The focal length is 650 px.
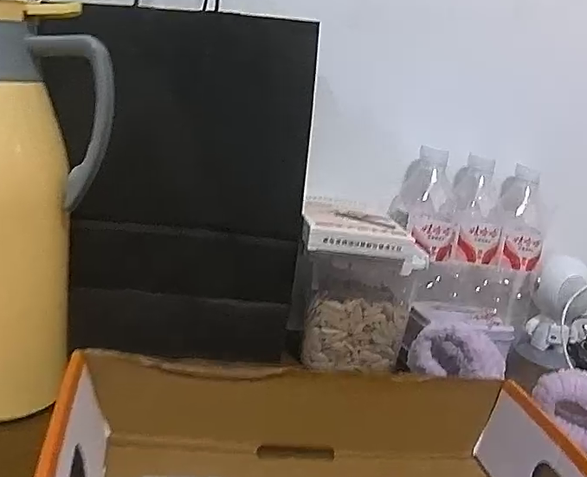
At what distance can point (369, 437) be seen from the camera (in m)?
0.469

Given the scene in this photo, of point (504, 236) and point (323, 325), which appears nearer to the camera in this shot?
point (323, 325)

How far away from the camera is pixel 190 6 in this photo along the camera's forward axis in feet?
2.106

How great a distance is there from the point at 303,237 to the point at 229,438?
0.668ft

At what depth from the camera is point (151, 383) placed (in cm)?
42.5

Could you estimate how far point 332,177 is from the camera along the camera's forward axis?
711 mm

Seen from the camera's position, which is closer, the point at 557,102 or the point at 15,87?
the point at 15,87

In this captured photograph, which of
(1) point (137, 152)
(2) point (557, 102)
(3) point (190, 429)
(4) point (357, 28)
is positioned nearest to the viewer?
(3) point (190, 429)

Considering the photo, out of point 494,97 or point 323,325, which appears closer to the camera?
point 323,325

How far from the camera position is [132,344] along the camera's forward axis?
0.586 m

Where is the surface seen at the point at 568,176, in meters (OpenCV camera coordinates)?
(0.353, -0.087, 0.771)

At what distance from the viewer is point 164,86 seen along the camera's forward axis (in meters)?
0.557

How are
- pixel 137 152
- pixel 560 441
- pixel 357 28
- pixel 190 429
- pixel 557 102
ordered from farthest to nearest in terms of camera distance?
1. pixel 557 102
2. pixel 357 28
3. pixel 137 152
4. pixel 190 429
5. pixel 560 441

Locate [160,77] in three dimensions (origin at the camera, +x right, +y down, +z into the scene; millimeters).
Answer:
(-112, -145, 556)

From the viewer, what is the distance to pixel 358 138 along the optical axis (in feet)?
2.320

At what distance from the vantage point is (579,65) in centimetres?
74.2

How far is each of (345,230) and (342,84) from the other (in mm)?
206

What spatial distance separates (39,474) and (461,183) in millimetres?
580

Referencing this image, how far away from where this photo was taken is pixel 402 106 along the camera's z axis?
2.328 feet

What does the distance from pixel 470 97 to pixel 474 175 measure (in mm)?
90

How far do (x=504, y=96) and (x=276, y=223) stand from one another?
34.4 centimetres

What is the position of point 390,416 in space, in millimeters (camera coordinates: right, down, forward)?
(76, 129, 467)

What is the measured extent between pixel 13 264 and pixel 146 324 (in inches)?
7.50
